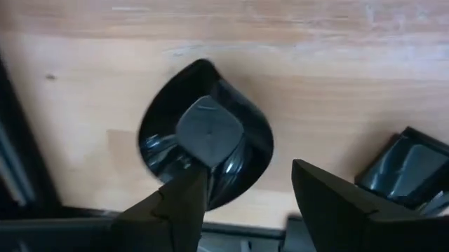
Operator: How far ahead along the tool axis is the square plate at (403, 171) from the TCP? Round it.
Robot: Looks like 0.04 metres.
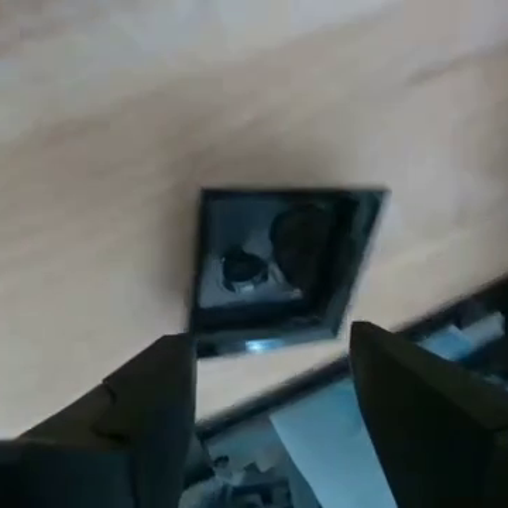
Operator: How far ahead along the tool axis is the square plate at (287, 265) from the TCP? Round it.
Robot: Looks like 0.05 metres.
